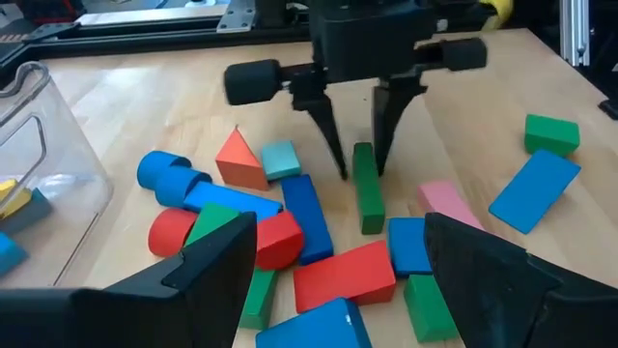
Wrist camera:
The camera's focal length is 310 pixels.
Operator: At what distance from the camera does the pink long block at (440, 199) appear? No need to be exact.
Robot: Around 9 inches.
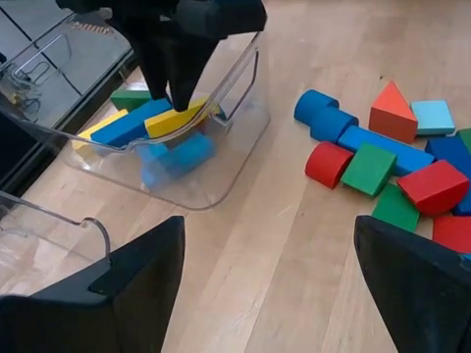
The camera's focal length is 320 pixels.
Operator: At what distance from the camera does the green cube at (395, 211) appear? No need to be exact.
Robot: Around 9 inches.
